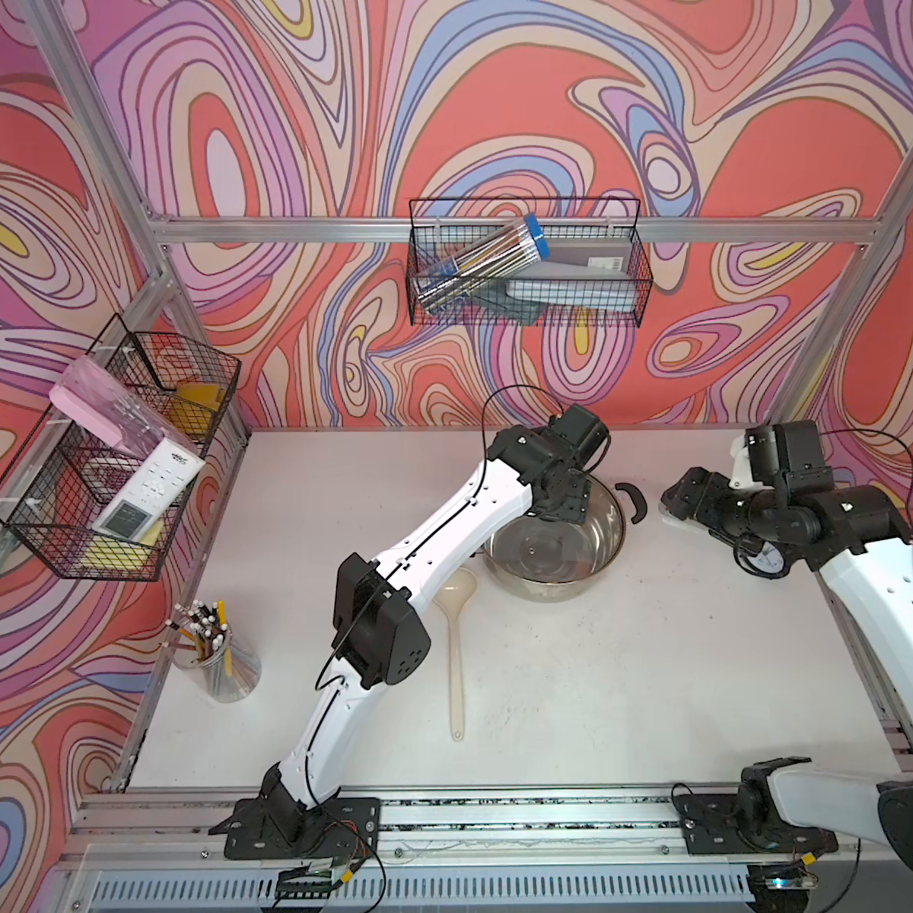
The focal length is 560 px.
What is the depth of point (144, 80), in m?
0.765
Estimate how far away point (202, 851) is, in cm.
72.9
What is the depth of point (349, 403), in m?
1.218
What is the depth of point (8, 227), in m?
0.658
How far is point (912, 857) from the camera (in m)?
0.436
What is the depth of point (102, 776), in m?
0.816
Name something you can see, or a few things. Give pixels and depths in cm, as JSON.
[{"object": "glass cup with pens", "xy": [203, 628], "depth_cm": 75.1}, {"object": "pen pack blue cap", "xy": [522, 243], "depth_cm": 79.2}, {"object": "white remote device", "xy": [167, 472], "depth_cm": 69.5}, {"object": "grey white box", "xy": [578, 275], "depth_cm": 89.6}]
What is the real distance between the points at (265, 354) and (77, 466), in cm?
47.4
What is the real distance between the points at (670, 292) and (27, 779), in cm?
120.1
